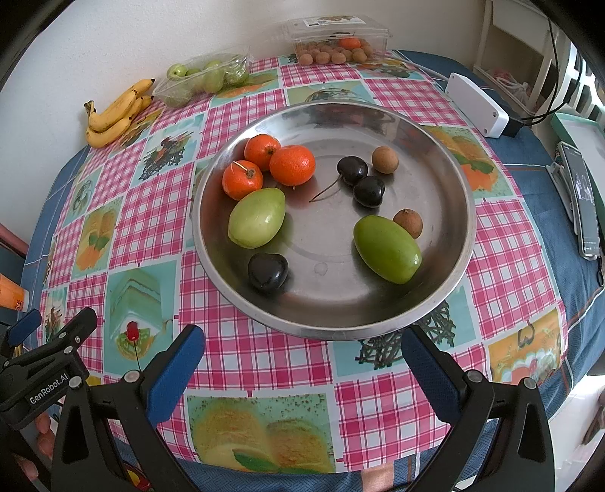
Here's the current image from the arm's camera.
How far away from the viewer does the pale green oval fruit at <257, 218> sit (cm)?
16.6 cm

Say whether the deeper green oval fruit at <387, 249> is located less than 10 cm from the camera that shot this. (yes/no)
no

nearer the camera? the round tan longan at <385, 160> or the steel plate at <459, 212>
the steel plate

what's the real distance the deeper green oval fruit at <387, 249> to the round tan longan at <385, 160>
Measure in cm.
9.6 cm

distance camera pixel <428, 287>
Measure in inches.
5.6 in

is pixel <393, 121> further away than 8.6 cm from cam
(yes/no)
yes

